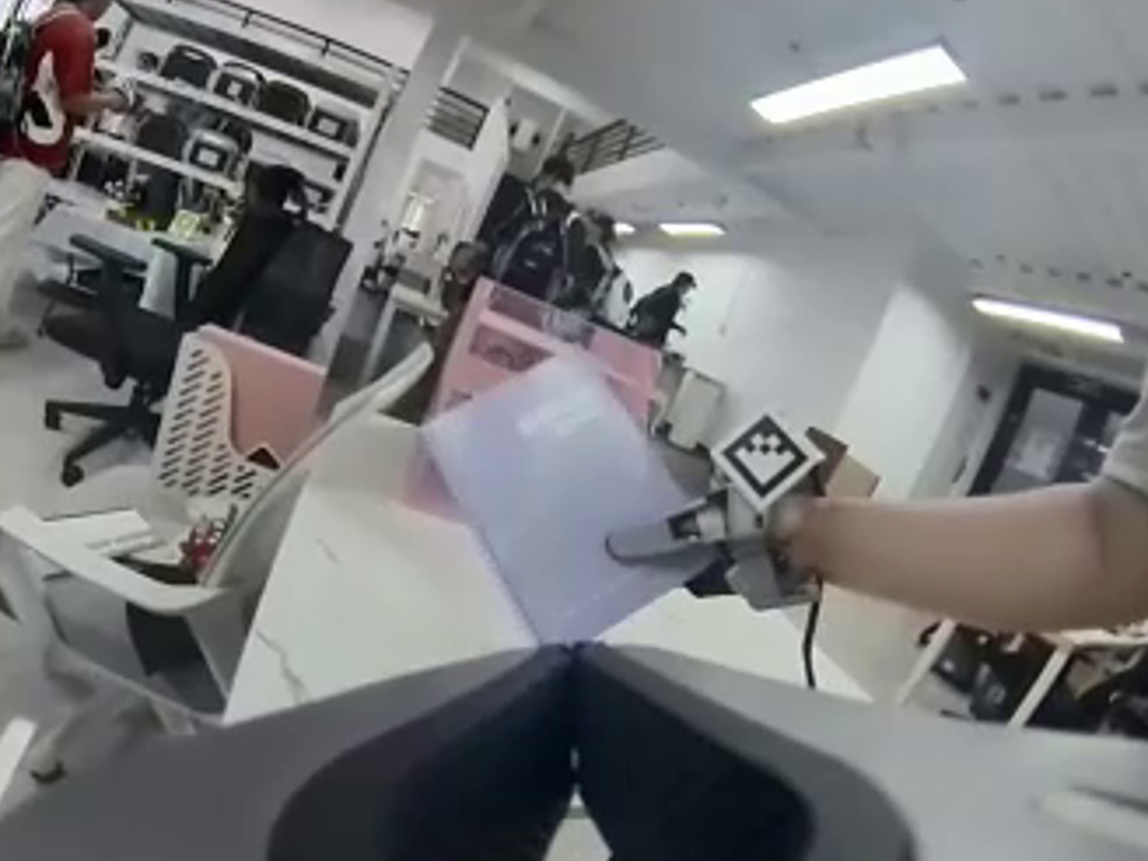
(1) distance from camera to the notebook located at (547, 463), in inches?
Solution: Approximately 19.6 in
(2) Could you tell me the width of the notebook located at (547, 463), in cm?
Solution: Approximately 18.3 cm
